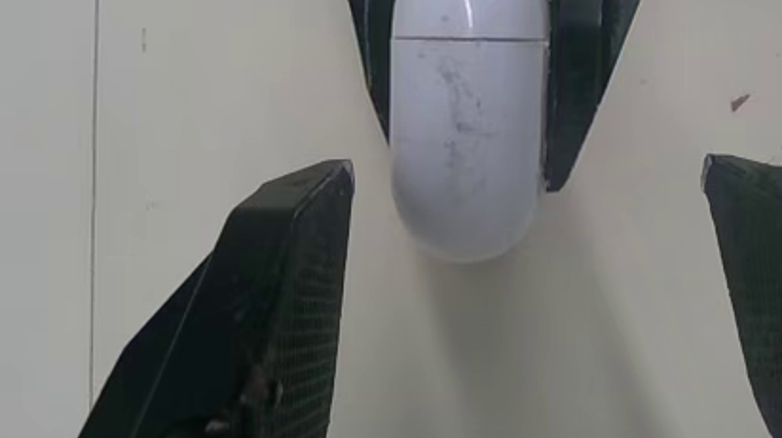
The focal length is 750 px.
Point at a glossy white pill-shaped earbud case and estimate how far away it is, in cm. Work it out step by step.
Position in the image: (467, 110)
Endpoints: (390, 96), (546, 100)
Size in the image = √((546 - 390)² + (100 - 96)²) = 156 px
Actual size ≈ 2.1 cm
Depth = focal length · actual size / size in the image = 750 · 2.1 / 156 = 10.1 cm
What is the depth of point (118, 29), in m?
0.316
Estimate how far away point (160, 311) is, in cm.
6.7
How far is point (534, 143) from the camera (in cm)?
10.3
